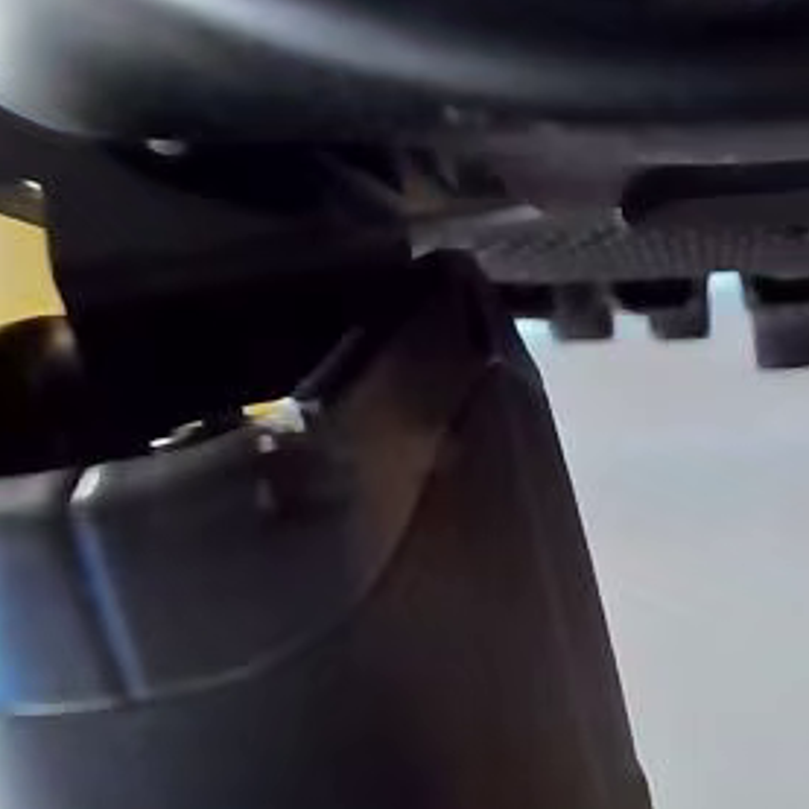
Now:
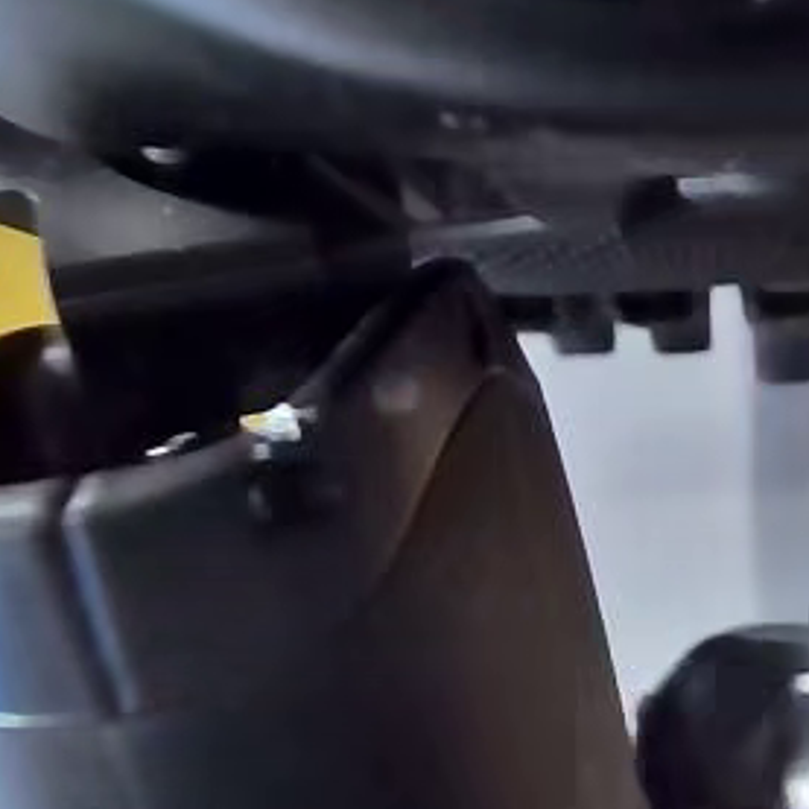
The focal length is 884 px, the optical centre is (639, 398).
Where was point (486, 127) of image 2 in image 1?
on the gripper
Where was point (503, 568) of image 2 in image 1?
on the gripper
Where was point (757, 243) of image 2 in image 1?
on the gripper
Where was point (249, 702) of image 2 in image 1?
on the gripper
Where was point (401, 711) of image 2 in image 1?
on the gripper
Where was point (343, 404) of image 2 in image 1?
on the gripper
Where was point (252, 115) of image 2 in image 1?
on the gripper
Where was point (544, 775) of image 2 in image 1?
on the gripper
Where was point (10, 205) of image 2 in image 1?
on the gripper
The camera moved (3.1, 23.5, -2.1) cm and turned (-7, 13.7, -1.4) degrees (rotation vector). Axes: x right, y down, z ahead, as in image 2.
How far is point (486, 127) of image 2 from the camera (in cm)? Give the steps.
Same point in image 1: it moves with the camera, so can't triangulate
Depth by eye ≈ 6.3 cm
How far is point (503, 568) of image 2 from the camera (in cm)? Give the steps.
Same point in image 1: it moves with the camera, so can't triangulate
Depth by eye ≈ 7.2 cm
